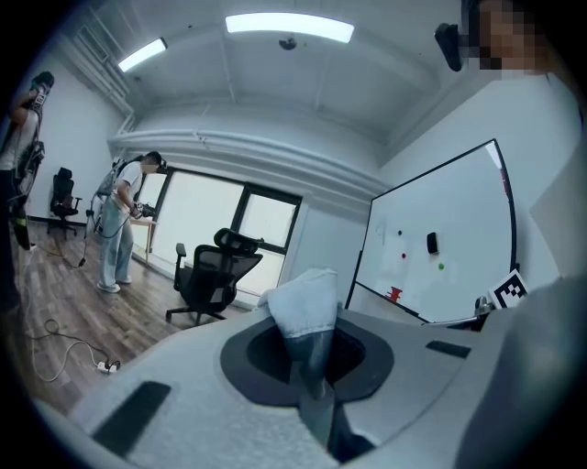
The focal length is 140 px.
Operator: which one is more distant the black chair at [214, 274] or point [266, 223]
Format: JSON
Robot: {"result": "point [266, 223]"}
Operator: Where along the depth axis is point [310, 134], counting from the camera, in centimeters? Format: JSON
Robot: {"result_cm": 181.6}
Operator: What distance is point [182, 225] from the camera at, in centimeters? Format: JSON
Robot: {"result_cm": 201.6}
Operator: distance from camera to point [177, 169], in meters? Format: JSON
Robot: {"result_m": 2.041}
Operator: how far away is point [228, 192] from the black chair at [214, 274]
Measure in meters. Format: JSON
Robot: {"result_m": 1.658}
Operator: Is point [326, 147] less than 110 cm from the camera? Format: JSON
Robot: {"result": false}
